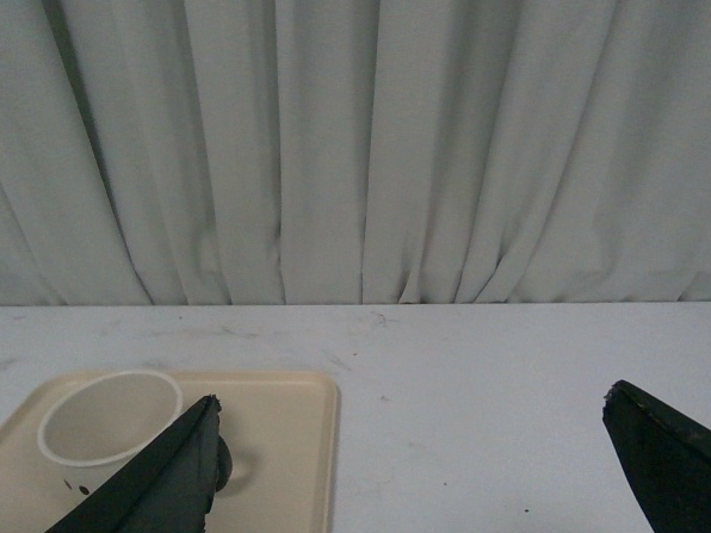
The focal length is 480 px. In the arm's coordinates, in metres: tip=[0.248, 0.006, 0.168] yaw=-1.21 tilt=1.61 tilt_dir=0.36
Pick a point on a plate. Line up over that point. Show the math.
Plate: pixel (289, 478)
Where the gripper would land: below the picture
Offset right in the picture ~ -0.067 m
Offset up in the picture ~ 0.194 m
Picture right, in the arm's axes = (cos(yaw), sin(yaw)) = (cos(-1.21), sin(-1.21)) = (0.353, -0.936)
Picture up, in the arm's axes = (-sin(yaw), cos(yaw)) = (0.936, 0.353)
Move = offset right * picture right + offset up * picture up = -0.067 * (0.353, -0.936) + 0.194 * (0.936, 0.353) = (0.158, 0.131) m
Goal = tip + move = (0.248, 0.006) + (0.158, 0.131) = (0.406, 0.137) m
Length of the move = sqrt(0.158**2 + 0.131**2) = 0.205 m
Lined up already (within 0.02 m)? 0.205 >= 0.02, so no
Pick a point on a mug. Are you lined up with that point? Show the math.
Mug: pixel (98, 422)
Where the gripper would land: below the picture
Offset right in the picture ~ -0.220 m
Offset up in the picture ~ 0.208 m
Picture right, in the arm's axes = (cos(yaw), sin(yaw)) = (cos(-1.21), sin(-1.21)) = (0.353, -0.936)
Picture up, in the arm's axes = (-sin(yaw), cos(yaw)) = (0.936, 0.353)
Move = offset right * picture right + offset up * picture up = -0.220 * (0.353, -0.936) + 0.208 * (0.936, 0.353) = (0.117, 0.279) m
Goal = tip + move = (0.248, 0.006) + (0.117, 0.279) = (0.365, 0.285) m
Length of the move = sqrt(0.117**2 + 0.279**2) = 0.303 m
Lined up (within 0.02 m)? 0.303 >= 0.02, so no
